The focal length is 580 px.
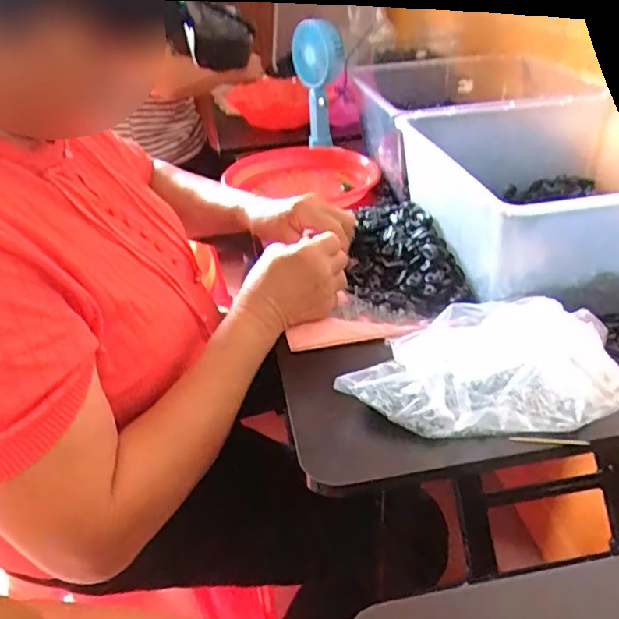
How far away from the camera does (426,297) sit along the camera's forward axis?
607 mm

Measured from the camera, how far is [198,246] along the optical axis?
1744mm

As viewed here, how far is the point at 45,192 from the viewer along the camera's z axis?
51.4 centimetres

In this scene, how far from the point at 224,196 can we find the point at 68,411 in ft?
1.629

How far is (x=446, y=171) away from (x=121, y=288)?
0.414 metres

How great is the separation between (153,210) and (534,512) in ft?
2.116

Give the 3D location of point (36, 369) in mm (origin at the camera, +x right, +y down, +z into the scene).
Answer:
(-199, 43, 423)

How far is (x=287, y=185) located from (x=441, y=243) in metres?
0.393

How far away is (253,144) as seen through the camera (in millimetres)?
1161

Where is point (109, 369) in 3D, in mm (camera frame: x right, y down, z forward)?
(-177, 53, 513)

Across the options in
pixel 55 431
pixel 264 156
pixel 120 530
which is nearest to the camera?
pixel 55 431

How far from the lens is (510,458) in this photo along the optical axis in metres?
0.453

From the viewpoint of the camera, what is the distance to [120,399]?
0.531m

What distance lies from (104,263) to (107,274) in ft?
0.062

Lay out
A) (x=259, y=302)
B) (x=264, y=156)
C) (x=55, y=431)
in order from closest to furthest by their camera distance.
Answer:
(x=55, y=431), (x=259, y=302), (x=264, y=156)

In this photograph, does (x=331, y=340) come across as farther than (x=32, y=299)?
Yes

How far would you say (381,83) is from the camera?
112.1 centimetres

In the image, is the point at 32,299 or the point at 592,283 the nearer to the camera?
the point at 32,299

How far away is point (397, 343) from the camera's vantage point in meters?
0.525

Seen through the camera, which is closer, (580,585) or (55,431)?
(580,585)

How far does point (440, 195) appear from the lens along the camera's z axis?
2.383ft

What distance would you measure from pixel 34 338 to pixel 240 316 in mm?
186

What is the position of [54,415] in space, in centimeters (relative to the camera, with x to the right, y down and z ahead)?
(-18.6, 7.8, 42.4)
